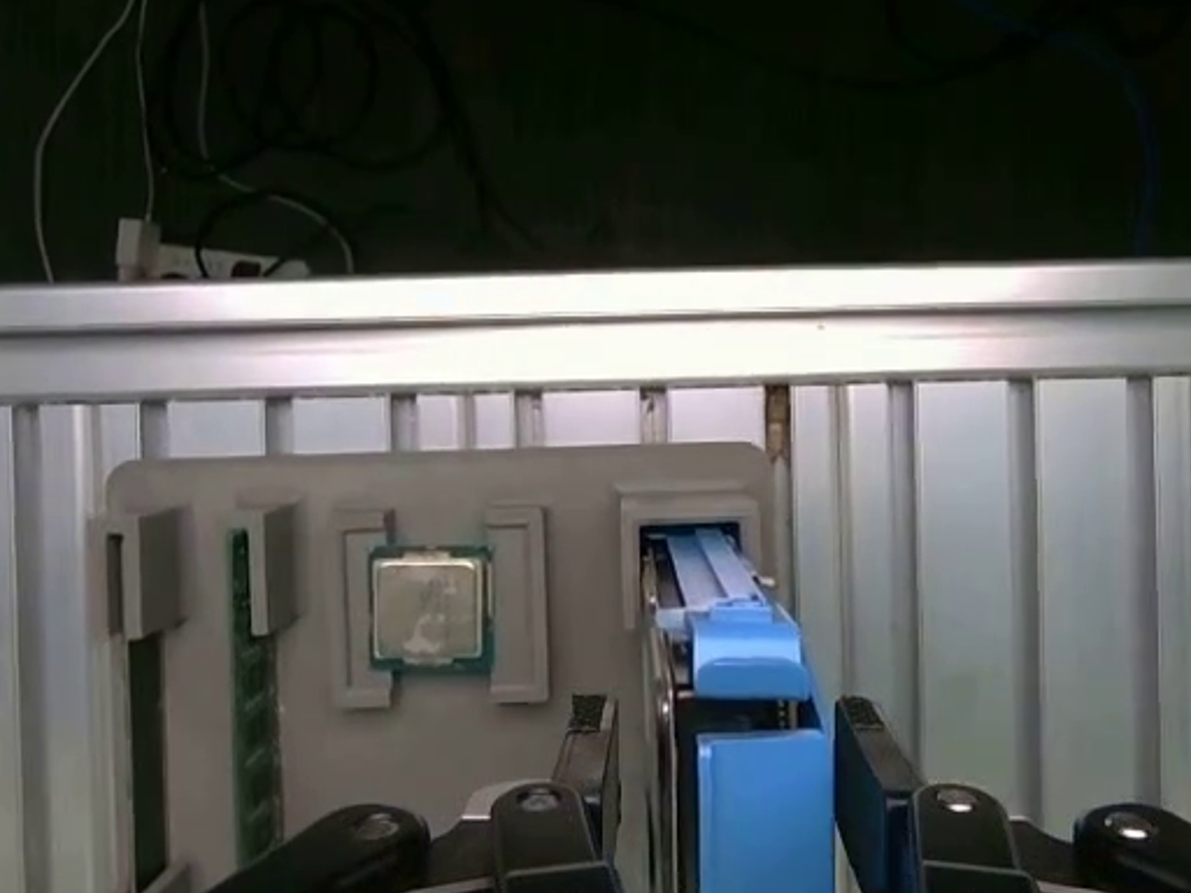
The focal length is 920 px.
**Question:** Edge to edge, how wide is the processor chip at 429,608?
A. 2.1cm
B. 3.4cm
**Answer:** B

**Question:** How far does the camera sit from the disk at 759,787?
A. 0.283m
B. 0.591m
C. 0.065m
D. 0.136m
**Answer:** D

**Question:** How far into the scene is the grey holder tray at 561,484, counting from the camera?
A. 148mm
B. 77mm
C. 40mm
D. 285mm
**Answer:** D

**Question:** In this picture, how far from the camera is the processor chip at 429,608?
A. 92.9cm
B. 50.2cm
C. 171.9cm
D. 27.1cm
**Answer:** D

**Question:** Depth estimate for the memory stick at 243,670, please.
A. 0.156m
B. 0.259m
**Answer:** B

